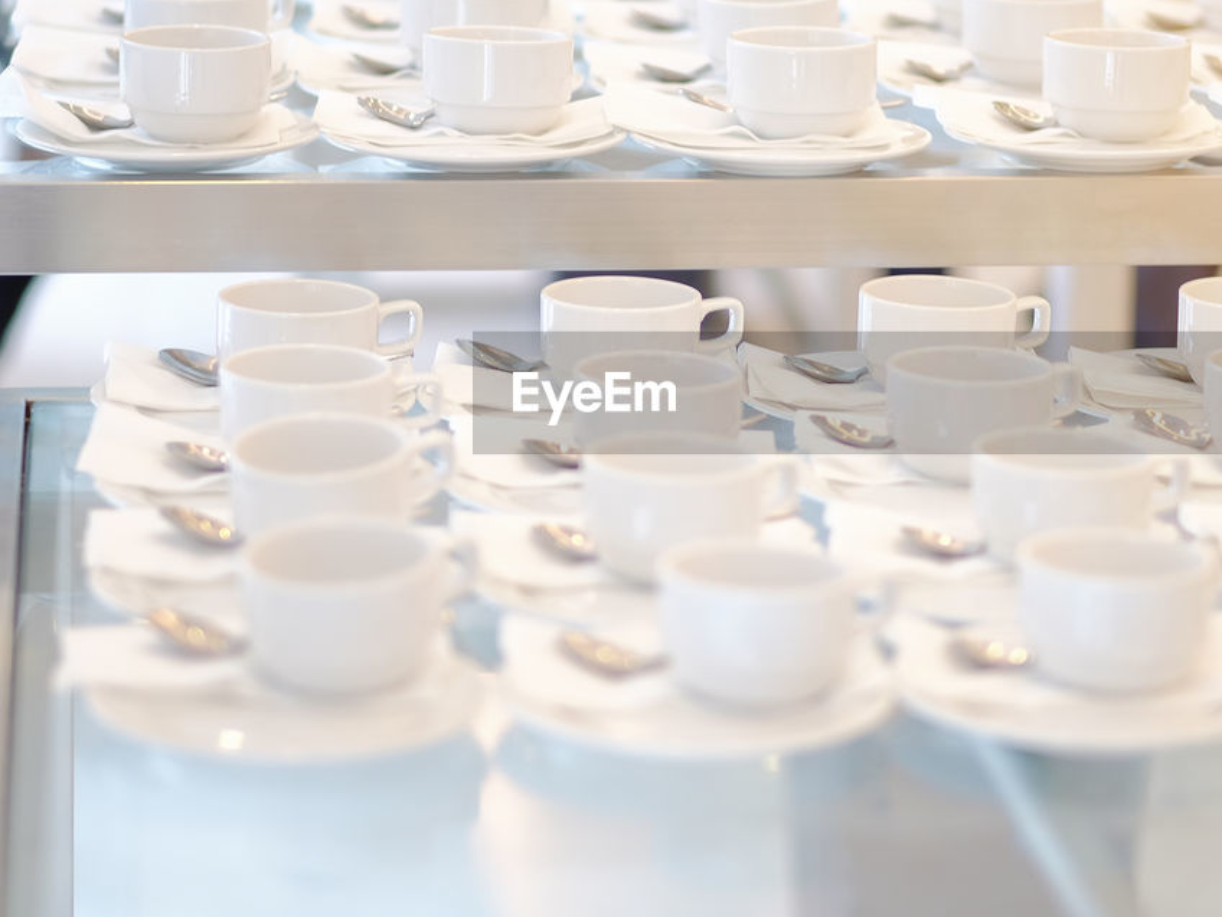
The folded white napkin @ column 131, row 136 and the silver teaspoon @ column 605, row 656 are 0.7 m apart.
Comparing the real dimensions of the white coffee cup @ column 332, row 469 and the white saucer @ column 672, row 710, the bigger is the white saucer.
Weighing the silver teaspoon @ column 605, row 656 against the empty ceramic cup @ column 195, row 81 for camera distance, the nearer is the silver teaspoon.
